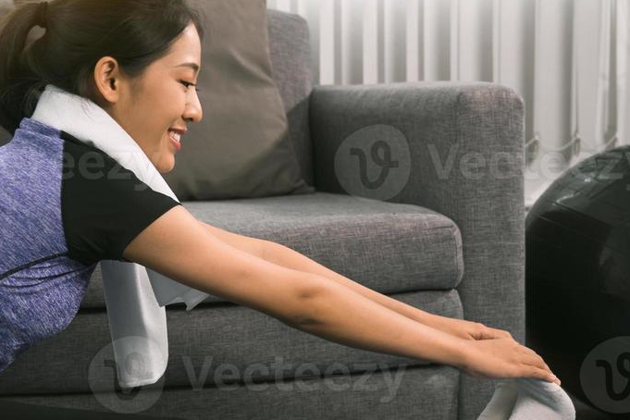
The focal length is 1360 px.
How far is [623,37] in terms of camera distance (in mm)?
3573

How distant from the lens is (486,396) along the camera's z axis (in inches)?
95.1

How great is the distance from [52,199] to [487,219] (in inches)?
39.9

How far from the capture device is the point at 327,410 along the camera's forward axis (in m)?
2.28

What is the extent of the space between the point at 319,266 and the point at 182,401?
1.35ft

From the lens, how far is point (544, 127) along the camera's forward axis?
3.51 m

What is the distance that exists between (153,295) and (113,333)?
0.07 metres

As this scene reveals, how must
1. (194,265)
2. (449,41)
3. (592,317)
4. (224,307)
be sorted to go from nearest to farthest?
(194,265), (224,307), (592,317), (449,41)

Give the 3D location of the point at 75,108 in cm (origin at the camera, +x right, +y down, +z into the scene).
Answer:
(-30, -13, 167)

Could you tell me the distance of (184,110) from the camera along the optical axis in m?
1.74

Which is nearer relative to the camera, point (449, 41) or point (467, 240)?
point (467, 240)

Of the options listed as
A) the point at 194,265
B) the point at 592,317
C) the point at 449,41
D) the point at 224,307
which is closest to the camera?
the point at 194,265

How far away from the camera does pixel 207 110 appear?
272cm

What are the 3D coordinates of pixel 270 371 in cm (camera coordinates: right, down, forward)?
(-7, 26, 223)

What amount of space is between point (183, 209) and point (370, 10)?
1754mm

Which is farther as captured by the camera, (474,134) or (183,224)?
(474,134)

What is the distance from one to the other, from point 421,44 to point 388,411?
1.27 meters

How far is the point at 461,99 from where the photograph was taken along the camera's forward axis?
244 centimetres

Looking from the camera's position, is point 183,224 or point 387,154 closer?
point 183,224

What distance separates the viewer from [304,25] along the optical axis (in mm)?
3045

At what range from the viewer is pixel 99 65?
1682 millimetres

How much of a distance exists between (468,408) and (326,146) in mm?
717

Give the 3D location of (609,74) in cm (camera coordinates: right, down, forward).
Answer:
(75, -35, 357)
